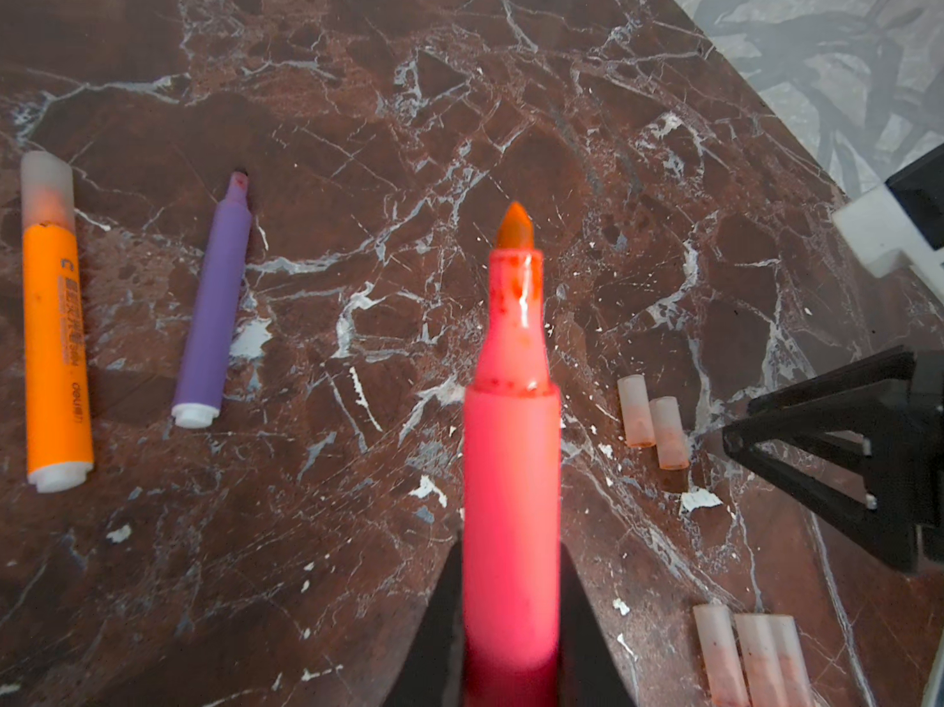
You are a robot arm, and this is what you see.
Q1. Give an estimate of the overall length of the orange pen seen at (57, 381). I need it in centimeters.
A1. about 13.4 cm

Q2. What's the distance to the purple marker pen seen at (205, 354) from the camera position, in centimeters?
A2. about 17.3 cm

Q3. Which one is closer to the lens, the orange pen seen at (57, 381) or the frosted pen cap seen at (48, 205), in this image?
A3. the orange pen

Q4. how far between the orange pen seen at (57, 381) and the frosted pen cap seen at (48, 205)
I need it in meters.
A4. about 0.075 m

